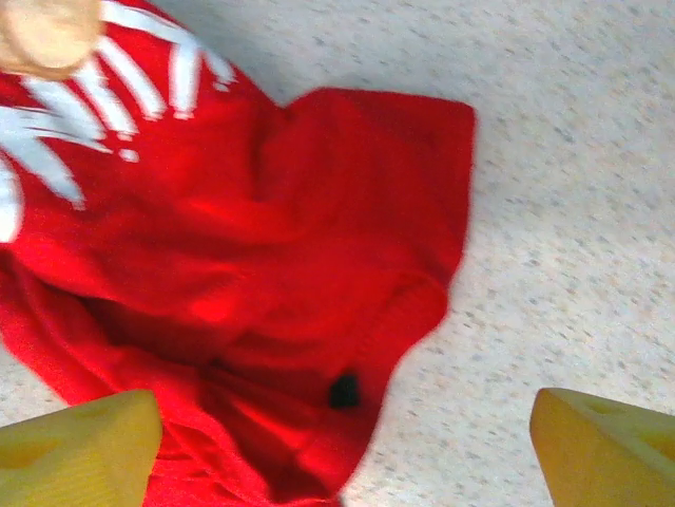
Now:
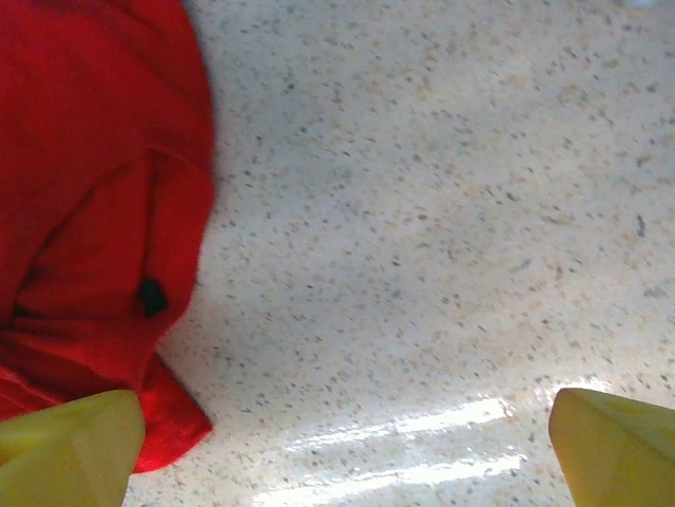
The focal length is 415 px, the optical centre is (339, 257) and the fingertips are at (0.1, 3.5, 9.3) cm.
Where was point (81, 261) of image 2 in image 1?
[298, 334]
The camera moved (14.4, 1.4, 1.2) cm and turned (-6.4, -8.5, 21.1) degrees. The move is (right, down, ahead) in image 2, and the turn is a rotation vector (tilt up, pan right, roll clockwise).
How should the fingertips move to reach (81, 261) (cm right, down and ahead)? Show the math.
Same point in image 1: (298, 334)
Lens distortion: small
With the camera's turn undone = (298, 334) rotated by (6.4, 8.5, -21.1) degrees = (380, 286)
Parallax in x = 380 − 81 = 299 px
Pixels from centre = 380 − 339 = 41 px
Depth = (focal length × move right − pixels from centre × move ahead) ÷ parallax = (415 × 14.4 − 41 × 1.2) ÷ 299 = (5976 − 49.2) ÷ 299 = 5926.8 ÷ 299 = 19.8 cm
Right of the camera = (x − centre x) × depth ÷ focal length = (81 − 339) × 19.8 ÷ 415 = -12.3 cm
Down from the camera = (y − centre y) × depth ÷ focal length = (261 − 257) × 19.8 ÷ 415 = 0.2 cm
From the fingertips = (right, down, depth) − fingertips = (-12.3, 0.2, 19.8) − (0.1, 3.5, 9.3) = (-12.4, -3.3, 10.5) cm
Between the fingers? no
